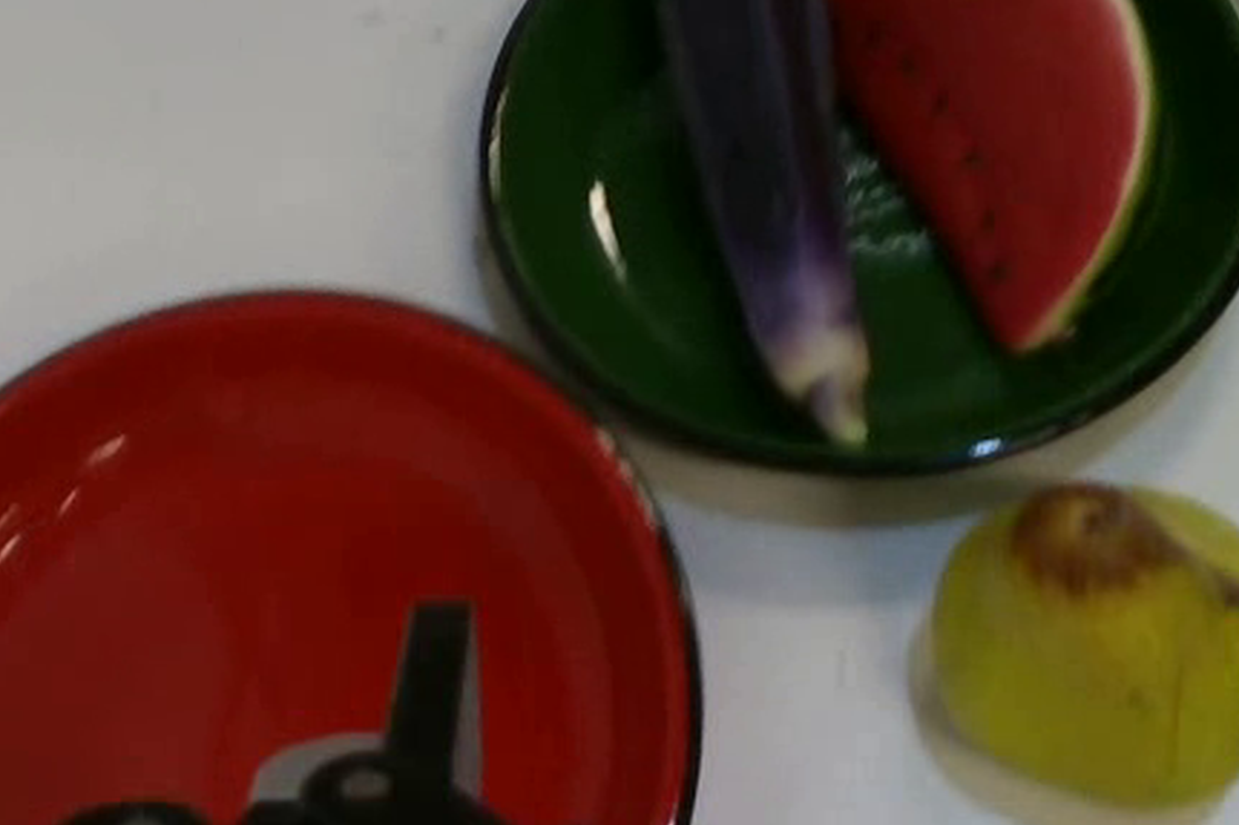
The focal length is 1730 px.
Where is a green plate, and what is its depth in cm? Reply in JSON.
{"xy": [605, 199], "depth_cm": 53.1}
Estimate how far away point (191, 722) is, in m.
0.47
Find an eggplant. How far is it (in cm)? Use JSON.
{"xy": [751, 84], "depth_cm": 49.3}
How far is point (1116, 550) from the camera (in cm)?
36.6
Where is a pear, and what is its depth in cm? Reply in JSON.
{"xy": [1096, 642], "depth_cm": 37.1}
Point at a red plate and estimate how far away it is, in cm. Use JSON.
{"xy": [188, 599], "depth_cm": 49.1}
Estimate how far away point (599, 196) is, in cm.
53.1
